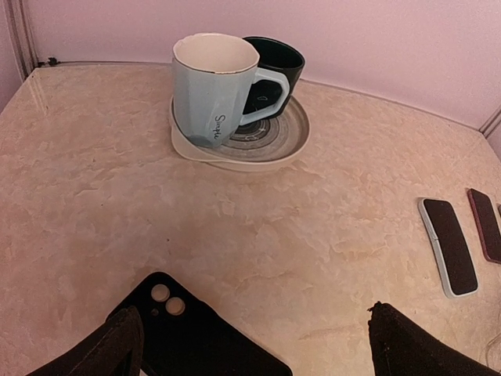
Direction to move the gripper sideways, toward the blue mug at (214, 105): left.
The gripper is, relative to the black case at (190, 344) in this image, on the right.
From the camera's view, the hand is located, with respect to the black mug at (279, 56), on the left.
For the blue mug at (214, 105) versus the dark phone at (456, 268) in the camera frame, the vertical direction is up.
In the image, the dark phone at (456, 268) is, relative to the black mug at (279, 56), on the right.
